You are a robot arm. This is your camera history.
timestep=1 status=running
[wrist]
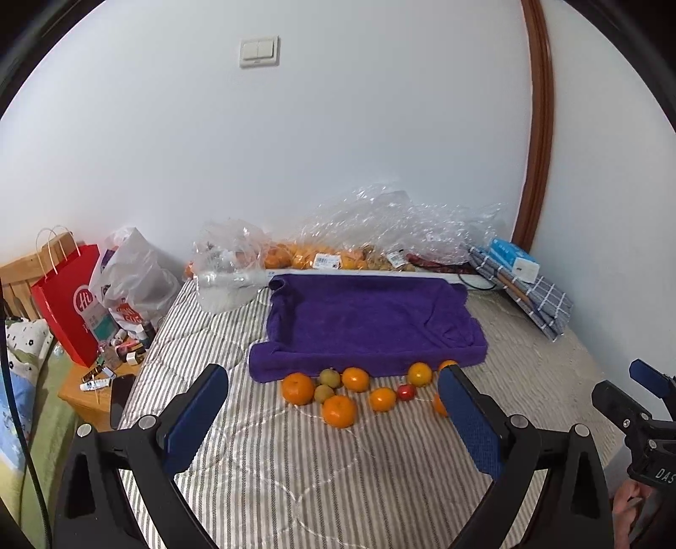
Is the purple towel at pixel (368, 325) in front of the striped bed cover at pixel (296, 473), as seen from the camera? no
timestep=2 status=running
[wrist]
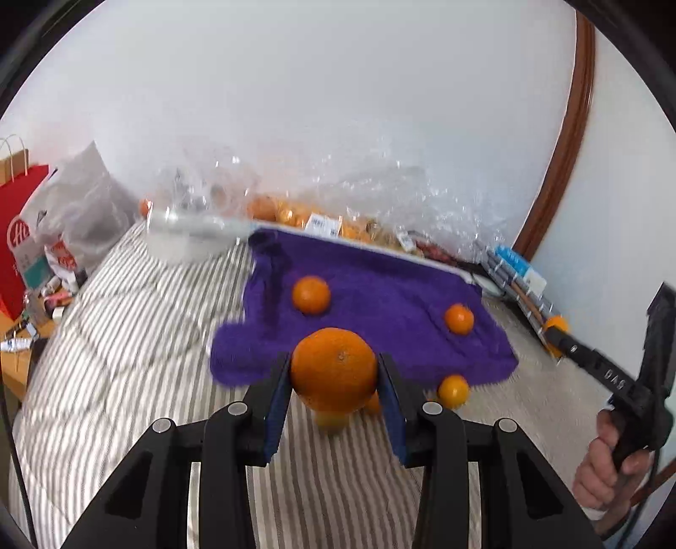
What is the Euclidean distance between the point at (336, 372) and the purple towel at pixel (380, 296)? 0.261 metres
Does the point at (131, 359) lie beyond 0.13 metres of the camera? yes
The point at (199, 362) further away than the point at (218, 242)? no
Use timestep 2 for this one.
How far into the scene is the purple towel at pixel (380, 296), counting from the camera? 0.354 metres
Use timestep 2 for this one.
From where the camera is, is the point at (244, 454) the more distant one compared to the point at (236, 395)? no
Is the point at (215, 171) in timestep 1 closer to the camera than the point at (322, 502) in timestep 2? no
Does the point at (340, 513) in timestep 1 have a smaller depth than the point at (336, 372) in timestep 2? no
